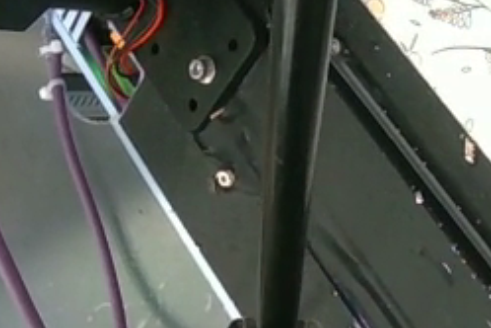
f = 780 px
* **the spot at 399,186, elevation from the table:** 0 centimetres.
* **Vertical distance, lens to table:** 28 centimetres.
